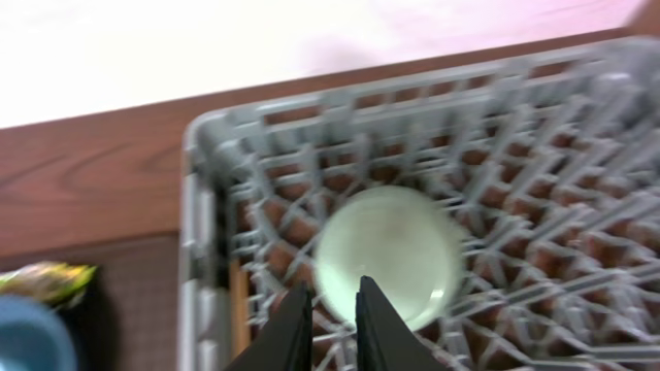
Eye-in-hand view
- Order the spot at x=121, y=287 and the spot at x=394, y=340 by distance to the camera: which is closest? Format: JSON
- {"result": "spot at x=394, y=340"}
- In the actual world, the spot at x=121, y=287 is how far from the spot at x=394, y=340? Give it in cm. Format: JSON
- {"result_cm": 38.3}
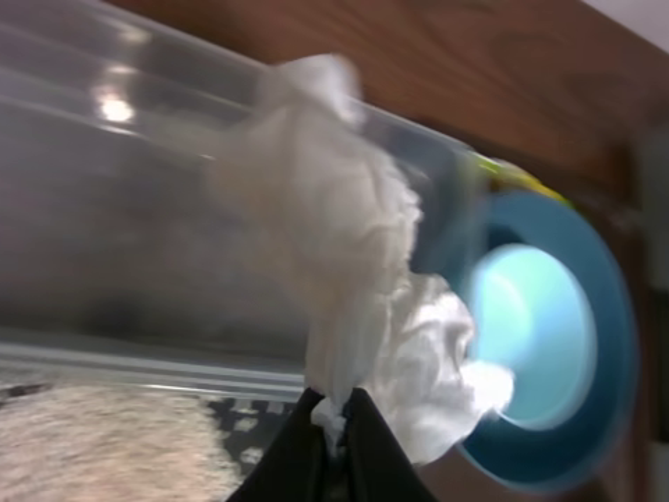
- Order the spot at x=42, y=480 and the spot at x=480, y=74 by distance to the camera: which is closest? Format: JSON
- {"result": "spot at x=42, y=480"}
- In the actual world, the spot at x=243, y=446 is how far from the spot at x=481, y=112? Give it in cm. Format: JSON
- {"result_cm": 32.1}
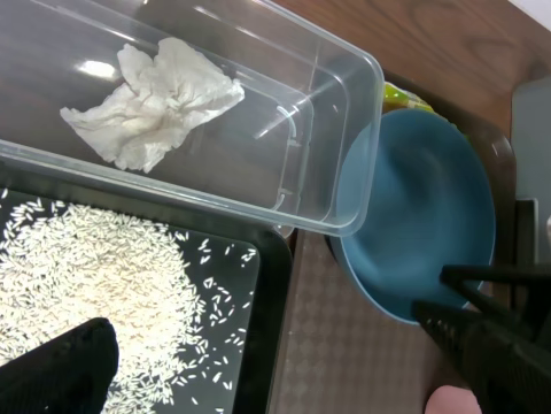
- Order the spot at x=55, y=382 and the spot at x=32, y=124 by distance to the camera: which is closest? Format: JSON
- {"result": "spot at x=55, y=382"}
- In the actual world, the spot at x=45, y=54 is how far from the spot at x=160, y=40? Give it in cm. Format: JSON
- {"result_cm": 8.0}
